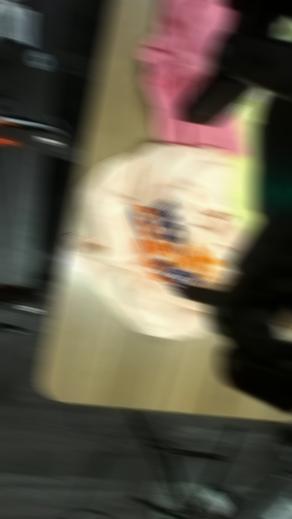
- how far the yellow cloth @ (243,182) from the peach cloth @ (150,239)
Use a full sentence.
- Measured in 3D, the distance from the yellow cloth @ (243,182) to the peach cloth @ (150,239) is 0.196 m.
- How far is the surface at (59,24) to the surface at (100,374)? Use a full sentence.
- The distance of the surface at (59,24) from the surface at (100,374) is about 0.544 m.
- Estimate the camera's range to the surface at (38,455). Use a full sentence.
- From the viewpoint of this photo, the surface at (38,455) is 1.427 m away.
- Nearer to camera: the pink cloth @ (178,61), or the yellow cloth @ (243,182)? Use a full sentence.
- Looking at the pink cloth @ (178,61) and the yellow cloth @ (243,182), what sits nearer the lens is the pink cloth.
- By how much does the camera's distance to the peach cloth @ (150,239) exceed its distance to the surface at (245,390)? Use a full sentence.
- The peach cloth @ (150,239) sits deeper in the scene than the surface at (245,390), by 0.334 m.
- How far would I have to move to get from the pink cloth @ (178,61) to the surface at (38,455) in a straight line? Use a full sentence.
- The 3D distance between the pink cloth @ (178,61) and the surface at (38,455) comes to 1.682 m.
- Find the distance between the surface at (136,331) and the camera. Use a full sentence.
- From the viewpoint of this photo, the surface at (136,331) is 0.547 m away.
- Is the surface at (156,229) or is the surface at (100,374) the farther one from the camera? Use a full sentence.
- Between the surface at (156,229) and the surface at (100,374), the object deeper in the scene is the surface at (100,374).
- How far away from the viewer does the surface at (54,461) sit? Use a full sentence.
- Along the camera's viewing axis, the surface at (54,461) is 1.450 m out.
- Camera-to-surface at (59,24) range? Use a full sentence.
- From where the picture was taken, the surface at (59,24) is about 0.376 m away.
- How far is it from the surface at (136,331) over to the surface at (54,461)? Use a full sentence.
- The estimated distance from the surface at (54,461) to the surface at (136,331) is 1.319 m.
